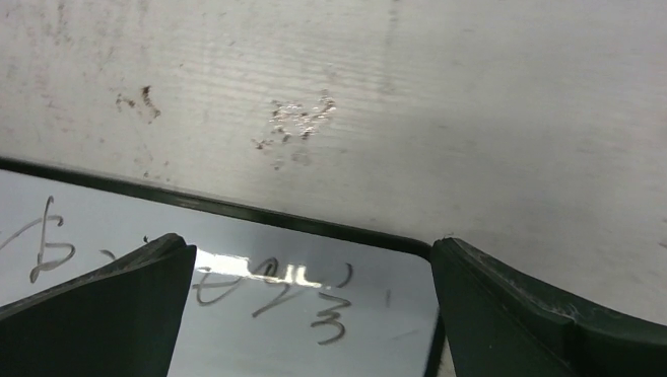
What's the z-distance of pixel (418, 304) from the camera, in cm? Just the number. 19.0
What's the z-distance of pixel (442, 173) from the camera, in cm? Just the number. 18.2
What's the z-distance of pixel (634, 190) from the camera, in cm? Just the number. 17.5
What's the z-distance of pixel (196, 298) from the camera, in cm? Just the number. 19.8
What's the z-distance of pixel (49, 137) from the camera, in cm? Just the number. 19.8
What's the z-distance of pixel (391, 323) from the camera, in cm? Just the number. 19.2
